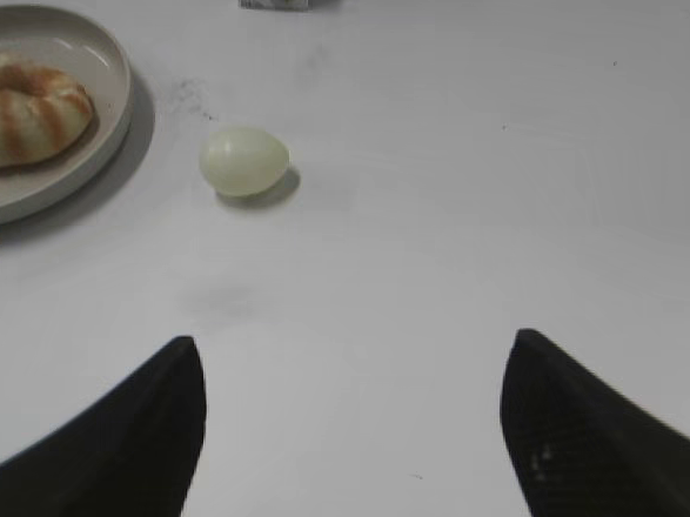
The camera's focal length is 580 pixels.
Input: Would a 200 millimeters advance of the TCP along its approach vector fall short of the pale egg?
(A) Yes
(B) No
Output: A
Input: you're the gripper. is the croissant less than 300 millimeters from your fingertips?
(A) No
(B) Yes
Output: A
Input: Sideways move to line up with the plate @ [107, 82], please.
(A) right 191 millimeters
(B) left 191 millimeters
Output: B
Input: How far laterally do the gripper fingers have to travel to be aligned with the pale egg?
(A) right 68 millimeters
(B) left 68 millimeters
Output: B
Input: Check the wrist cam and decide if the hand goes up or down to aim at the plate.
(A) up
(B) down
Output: A
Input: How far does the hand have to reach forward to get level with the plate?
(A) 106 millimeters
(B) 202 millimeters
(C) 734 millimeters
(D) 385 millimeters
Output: D
